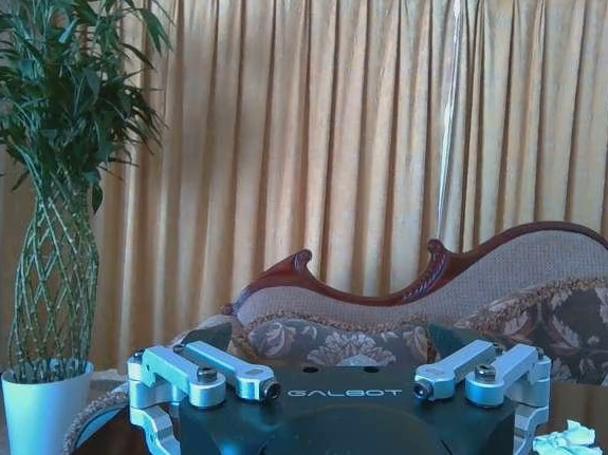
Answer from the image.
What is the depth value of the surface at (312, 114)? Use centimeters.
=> 232.8 cm
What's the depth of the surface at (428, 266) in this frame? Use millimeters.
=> 1787 mm
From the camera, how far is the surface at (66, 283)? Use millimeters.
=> 1691 mm
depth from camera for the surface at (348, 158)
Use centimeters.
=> 230.0 cm
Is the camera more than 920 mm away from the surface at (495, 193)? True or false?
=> true
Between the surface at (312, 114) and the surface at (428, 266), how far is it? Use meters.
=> 1.083 m
